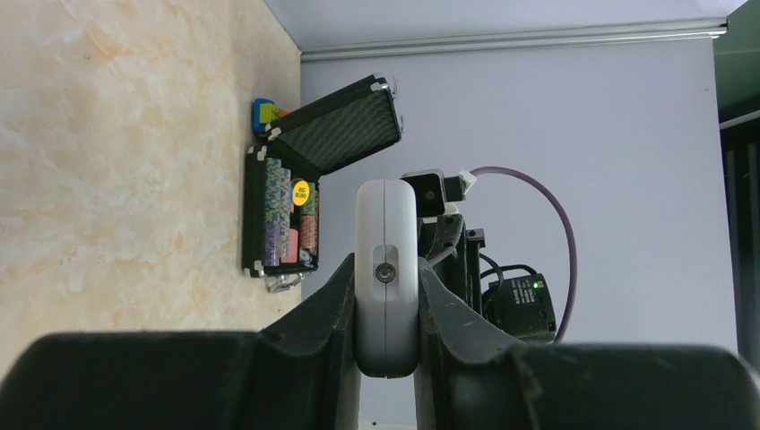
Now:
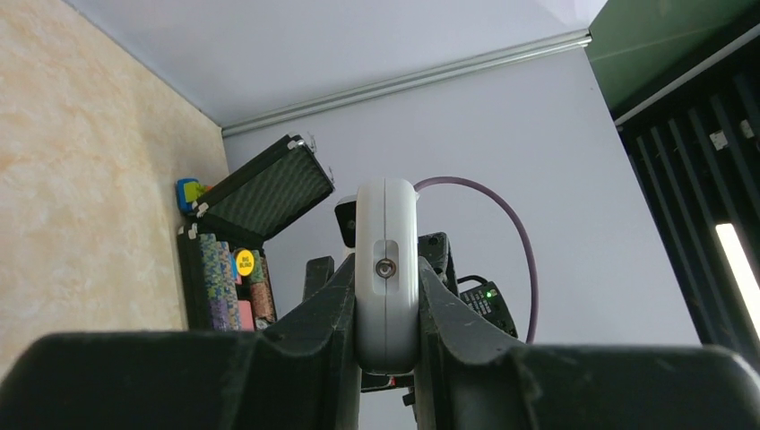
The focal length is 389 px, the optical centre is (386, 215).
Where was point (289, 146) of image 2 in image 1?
[372, 87]
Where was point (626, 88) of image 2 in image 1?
[735, 93]
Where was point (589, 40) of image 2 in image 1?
[722, 32]
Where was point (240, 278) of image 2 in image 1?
[294, 207]
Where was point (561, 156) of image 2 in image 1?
[647, 157]
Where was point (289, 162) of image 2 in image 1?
[366, 104]
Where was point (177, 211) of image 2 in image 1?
[250, 130]
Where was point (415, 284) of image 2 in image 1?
moved
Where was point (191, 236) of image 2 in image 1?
[259, 158]
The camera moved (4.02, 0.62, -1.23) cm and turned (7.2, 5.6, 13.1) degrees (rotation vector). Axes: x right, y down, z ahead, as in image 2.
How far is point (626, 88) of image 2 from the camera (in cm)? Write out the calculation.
Match in image 1: (735, 93)
Lens distortion: small
With the camera's turn undone = (735, 93) rotated by (-7.2, -5.6, -13.1) degrees = (634, 89)
Disparity in x = 634 - 626 = 8 px, too small to triangulate
Depth by eye ≈ 214.8 cm
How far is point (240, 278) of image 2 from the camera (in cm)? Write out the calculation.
Match in image 1: (294, 207)
Lens distortion: small
With the camera's turn undone = (294, 207) rotated by (-7.2, -5.6, -13.1) degrees = (258, 283)
Disparity in x = 258 - 240 = 18 px
Pixels from centre = 258 - 386 = -128 px
Depth = (focal length * move right - pixels from centre * move ahead) / disparity = (389 * 4.02 - (-128) * (-1.23)) / 18 = (1563.78 - 157.44) / 18 = 1406.34 / 18 = 78.1 cm
